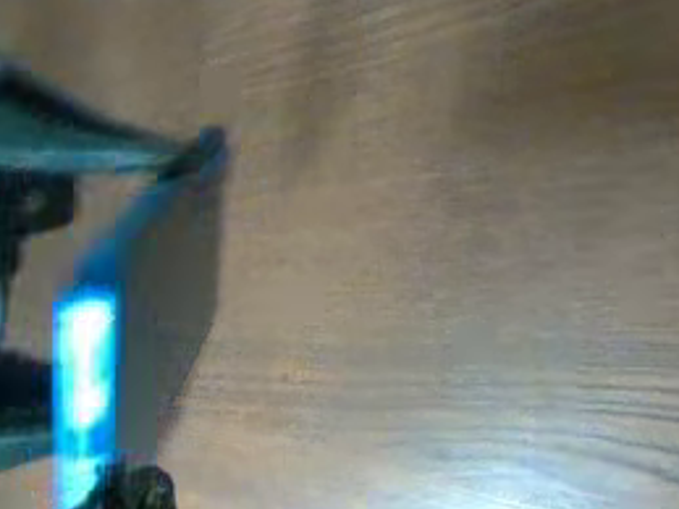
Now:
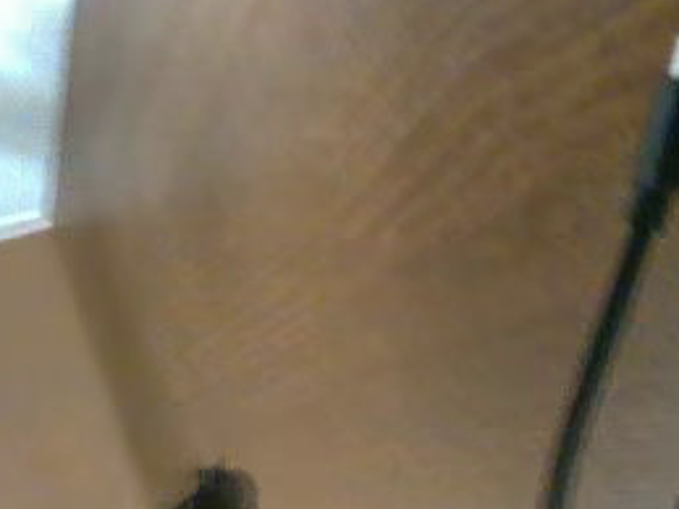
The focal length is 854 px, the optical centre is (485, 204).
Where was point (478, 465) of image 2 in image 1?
[562, 186]
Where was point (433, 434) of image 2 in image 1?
[518, 160]
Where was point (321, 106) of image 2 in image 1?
out of view
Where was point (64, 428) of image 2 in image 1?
out of view
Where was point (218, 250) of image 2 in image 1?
out of view
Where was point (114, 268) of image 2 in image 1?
out of view
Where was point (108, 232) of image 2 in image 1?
out of view
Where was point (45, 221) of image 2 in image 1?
out of view
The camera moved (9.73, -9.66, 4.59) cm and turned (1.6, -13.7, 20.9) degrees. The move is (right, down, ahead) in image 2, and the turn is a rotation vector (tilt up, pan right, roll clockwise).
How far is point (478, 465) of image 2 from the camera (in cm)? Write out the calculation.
Match in image 1: (562, 186)
Lens distortion: small
Corrected for the turn = (562, 186) rotated by (-1.6, 13.7, -20.9) degrees = (764, 143)
Disparity in y = 143 - 465 = -322 px
Pixels from centre = 143 - 204 = -61 px
Depth = (focal length * move down - pixels from centre * move ahead) / disparity = (854 * (-9.66) - (-61) * 4.59) / (-322) = (-8249.64 - (-279.99)) / (-322) = -7969.65 / (-322) = 24.8 cm
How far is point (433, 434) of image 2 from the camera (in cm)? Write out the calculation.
Match in image 1: (518, 160)
Lens distortion: small
Corrected for the turn = (518, 160) rotated by (-1.6, 13.7, -20.9) degrees = (709, 135)
Disparity in y = 135 - 434 = -299 px
Pixels from centre = 135 - 204 = -69 px
Depth = (focal length * move down - pixels from centre * move ahead) / disparity = (854 * (-9.66) - (-69) * 4.59) / (-299) = (-8249.64 - (-316.71)) / (-299) = -7932.93 / (-299) = 26.5 cm
